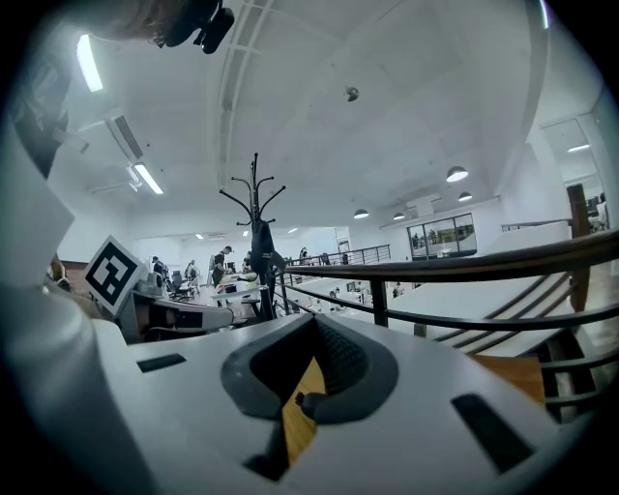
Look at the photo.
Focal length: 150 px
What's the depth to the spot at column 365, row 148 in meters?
3.27 m
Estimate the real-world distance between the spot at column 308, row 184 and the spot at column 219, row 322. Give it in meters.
5.13 m
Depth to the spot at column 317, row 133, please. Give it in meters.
2.73 m
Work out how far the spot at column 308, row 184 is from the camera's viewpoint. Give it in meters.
4.81 m
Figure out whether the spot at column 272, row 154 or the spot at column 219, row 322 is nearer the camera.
the spot at column 219, row 322
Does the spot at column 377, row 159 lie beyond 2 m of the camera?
yep
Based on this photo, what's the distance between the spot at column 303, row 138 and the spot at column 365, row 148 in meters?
1.63 m
